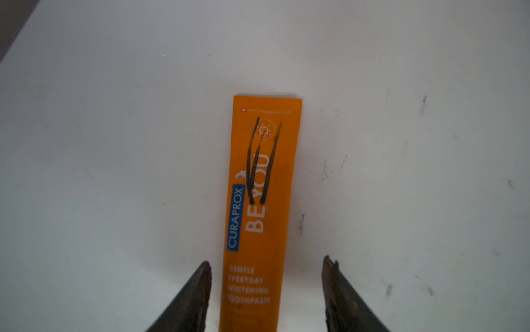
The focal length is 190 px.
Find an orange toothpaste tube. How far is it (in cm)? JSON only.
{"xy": [265, 120], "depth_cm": 11.6}
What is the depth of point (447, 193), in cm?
11.9
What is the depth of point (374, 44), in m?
0.136
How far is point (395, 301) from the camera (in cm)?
11.1
